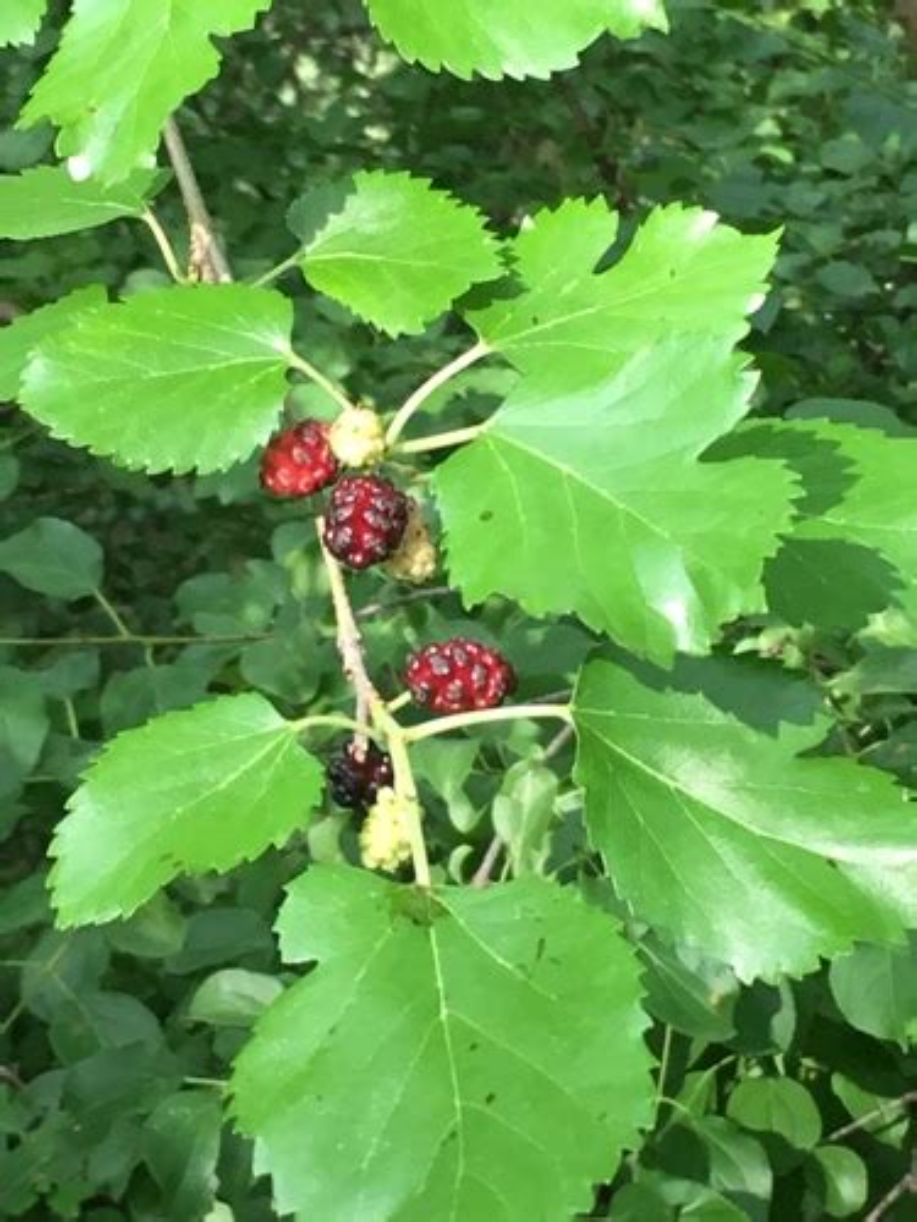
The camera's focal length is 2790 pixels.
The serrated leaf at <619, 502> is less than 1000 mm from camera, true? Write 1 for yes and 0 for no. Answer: 1
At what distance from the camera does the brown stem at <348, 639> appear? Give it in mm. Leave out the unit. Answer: 517
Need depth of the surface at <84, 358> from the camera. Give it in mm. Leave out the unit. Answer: 520
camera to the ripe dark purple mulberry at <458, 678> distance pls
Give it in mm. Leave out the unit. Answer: 533
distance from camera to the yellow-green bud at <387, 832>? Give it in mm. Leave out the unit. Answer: 507
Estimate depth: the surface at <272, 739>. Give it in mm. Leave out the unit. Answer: 514
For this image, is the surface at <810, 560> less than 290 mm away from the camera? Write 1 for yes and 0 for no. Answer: 0
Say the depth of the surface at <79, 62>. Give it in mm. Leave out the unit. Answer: 516
